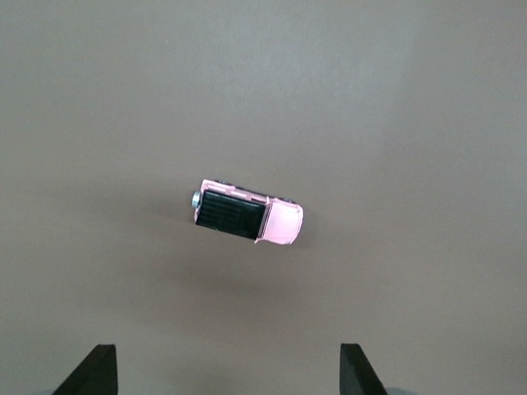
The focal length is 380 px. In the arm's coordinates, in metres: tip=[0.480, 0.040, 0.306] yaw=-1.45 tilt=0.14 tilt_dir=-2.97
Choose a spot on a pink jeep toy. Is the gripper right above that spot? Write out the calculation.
Pink jeep toy: at (227, 207)
Where the gripper would land: (242, 207)
Error right in the picture ≈ -0.017 m
Error up in the picture ≈ 0.000 m
Picture right, in the arm's axes = (cos(yaw), sin(yaw)) = (cos(-1.45), sin(-1.45)) = (0.121, -0.993)
Picture up, in the arm's axes = (-sin(yaw), cos(yaw)) = (0.993, 0.121)
Move = error right × picture right + error up × picture up = -0.017 × (0.121, -0.993) + 0.000 × (0.993, 0.121) = (-0.002, 0.017) m
Target = tip + move = (0.480, 0.040) + (-0.002, 0.017) = (0.478, 0.057) m
Distance to move = √((-0.002)² + 0.017²) = 0.017 m
Lined up (within 0.02 m)? 0.017 < 0.02, so yes
